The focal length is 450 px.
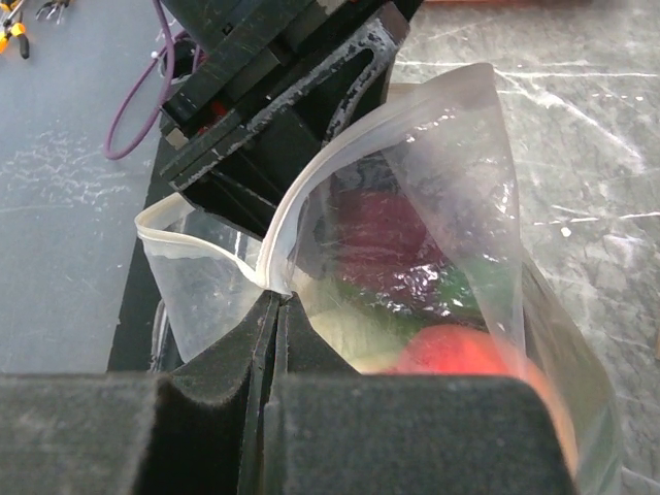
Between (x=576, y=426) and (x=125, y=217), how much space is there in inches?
17.01

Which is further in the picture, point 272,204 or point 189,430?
point 272,204

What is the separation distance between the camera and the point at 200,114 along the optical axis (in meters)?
0.16

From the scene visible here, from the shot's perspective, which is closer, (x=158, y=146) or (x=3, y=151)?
(x=158, y=146)

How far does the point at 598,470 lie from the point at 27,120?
0.73m

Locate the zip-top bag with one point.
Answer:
(461,175)

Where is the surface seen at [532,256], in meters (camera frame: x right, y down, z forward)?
(0.146, 0.006, 0.335)

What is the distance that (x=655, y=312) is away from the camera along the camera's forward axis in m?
0.30

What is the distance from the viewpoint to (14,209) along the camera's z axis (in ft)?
1.71

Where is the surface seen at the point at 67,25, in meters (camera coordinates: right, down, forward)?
(-0.410, -0.347, 0.663)

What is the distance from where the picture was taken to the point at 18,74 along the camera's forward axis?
0.65 metres

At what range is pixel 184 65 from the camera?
53.2cm

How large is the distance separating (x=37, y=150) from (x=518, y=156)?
0.57 meters

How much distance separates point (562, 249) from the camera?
1.087ft

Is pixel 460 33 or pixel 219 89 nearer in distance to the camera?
pixel 219 89

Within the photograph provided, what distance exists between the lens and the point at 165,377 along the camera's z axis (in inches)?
1.38

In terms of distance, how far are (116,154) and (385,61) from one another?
0.47 metres

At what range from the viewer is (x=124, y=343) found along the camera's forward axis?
39.4cm
